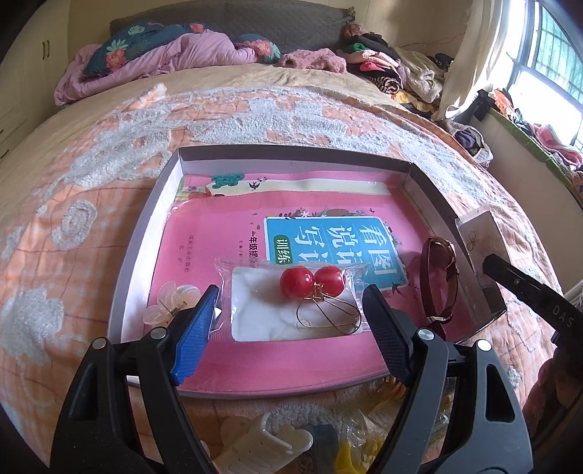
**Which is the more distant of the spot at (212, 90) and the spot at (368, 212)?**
The spot at (212, 90) is deeper.

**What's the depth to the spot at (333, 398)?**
I'd say 0.116 meters.

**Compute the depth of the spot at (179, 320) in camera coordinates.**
Roughly 0.076 meters.

